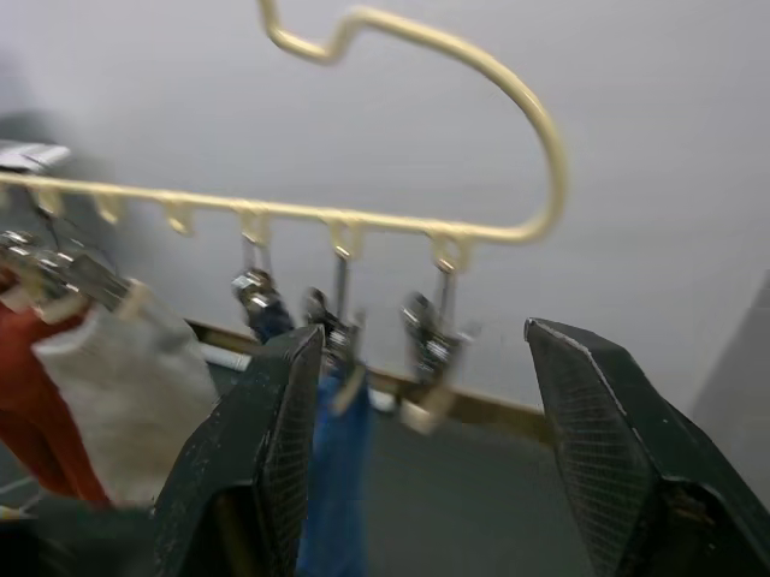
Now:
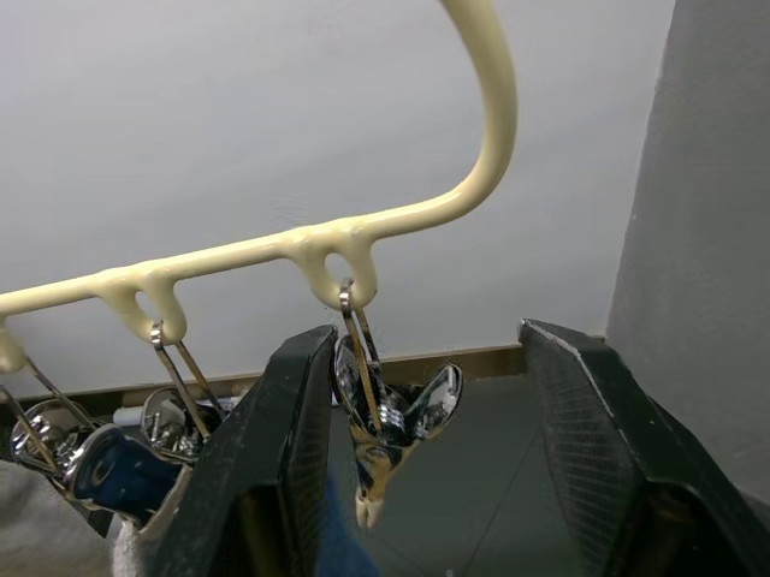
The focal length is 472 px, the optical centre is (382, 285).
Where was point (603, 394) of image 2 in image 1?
on the gripper
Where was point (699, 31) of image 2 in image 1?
out of view
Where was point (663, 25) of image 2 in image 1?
out of view
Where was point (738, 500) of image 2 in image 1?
on the gripper
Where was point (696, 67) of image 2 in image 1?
out of view
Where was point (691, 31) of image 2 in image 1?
out of view
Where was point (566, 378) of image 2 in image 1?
on the gripper
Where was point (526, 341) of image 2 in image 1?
on the gripper
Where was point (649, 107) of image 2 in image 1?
out of view
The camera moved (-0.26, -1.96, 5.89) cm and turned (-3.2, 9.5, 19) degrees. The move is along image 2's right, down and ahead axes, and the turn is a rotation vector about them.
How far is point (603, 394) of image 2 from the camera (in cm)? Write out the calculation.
In image 1: it moves with the camera, so can't triangulate
Depth by eye ≈ 7.1 cm
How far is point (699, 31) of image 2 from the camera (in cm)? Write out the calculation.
In image 1: out of view, so can't triangulate
Depth by eye ≈ 63.5 cm
